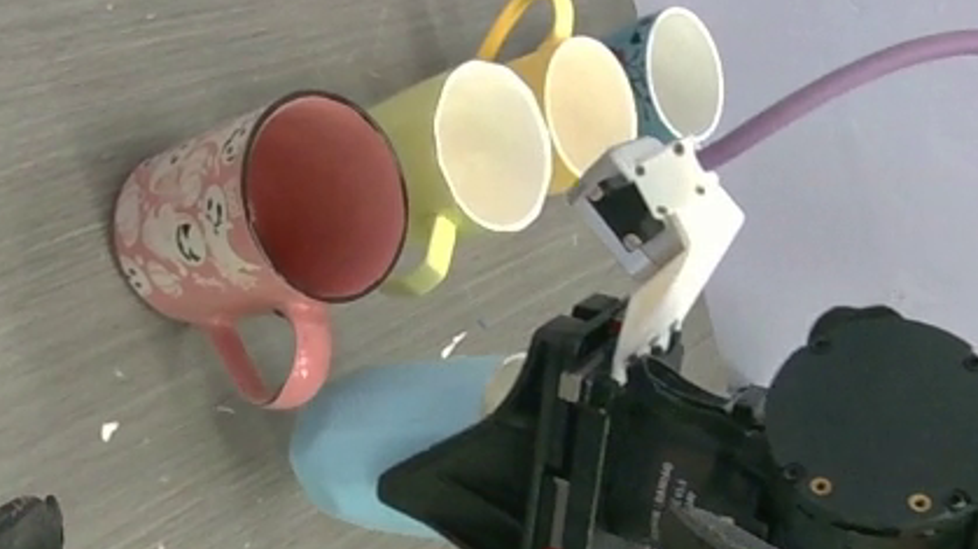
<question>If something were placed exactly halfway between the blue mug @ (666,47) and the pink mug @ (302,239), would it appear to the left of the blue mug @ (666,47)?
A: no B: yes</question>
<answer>B</answer>
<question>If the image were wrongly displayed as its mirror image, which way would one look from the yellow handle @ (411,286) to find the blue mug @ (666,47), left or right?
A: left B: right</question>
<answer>A</answer>
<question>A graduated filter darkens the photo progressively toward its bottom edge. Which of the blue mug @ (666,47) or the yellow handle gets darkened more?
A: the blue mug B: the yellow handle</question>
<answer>B</answer>
